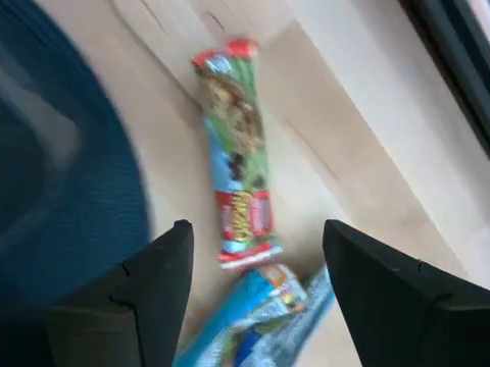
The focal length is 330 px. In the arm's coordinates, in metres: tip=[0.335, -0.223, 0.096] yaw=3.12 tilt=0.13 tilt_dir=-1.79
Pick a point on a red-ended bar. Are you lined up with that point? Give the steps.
Red-ended bar: pixel (239, 192)
Where the gripper would land: (249, 179)
Offset right in the image ≈ -0.006 m
Offset up in the image ≈ -0.008 m
Image right, in the arm's axes = (cos(yaw), sin(yaw)) = (cos(3.12), sin(3.12)) = (-1.000, 0.022)
Image up, in the arm's axes = (-sin(yaw), cos(yaw)) = (-0.022, -1.000)
Move = offset right × image right + offset up × image up = -0.006 × (-1.000, 0.022) + (-0.008) × (-0.022, -1.000) = (0.006, 0.008) m
Target = tip + move = (0.335, -0.223) + (0.006, 0.008) = (0.341, -0.215) m
Length of the move = √(0.006² + 0.008²) = 0.010 m
Lined up (within 0.02 m)? 0.010 < 0.02, so yes
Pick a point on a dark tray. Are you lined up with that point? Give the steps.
Dark tray: pixel (22, 162)
Where the gripper would land: (249, 179)
Offset right in the image ≈ -0.136 m
Offset up in the image ≈ 0.008 m
Image right, in the arm's axes = (cos(yaw), sin(yaw)) = (cos(3.12), sin(3.12)) = (-1.000, 0.022)
Image up, in the arm's axes = (-sin(yaw), cos(yaw)) = (-0.022, -1.000)
Move = offset right × image right + offset up × image up = -0.136 × (-1.000, 0.022) + 0.008 × (-0.022, -1.000) = (0.136, -0.011) m
Target = tip + move = (0.335, -0.223) + (0.136, -0.011) = (0.471, -0.234) m
Length of the move = √(0.136² + (-0.011)²) = 0.136 m
Lined up (within 0.02 m)? 0.136 ≥ 0.02, so no
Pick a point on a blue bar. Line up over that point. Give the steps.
Blue bar: pixel (257, 312)
Where the gripper would land: (249, 179)
Offset right in the image ≈ 0.006 m
Offset up in the image ≈ -0.086 m
Image right, in the arm's axes = (cos(yaw), sin(yaw)) = (cos(3.12), sin(3.12)) = (-1.000, 0.022)
Image up, in the arm's axes = (-sin(yaw), cos(yaw)) = (-0.022, -1.000)
Move = offset right × image right + offset up × image up = 0.006 × (-1.000, 0.022) + (-0.086) × (-0.022, -1.000) = (-0.004, 0.086) m
Target = tip + move = (0.335, -0.223) + (-0.004, 0.086) = (0.331, -0.137) m
Length of the move = √((-0.004)² + 0.086²) = 0.086 m
Lined up before the move (within 0.02 m)? 0.086 ≥ 0.02, so no
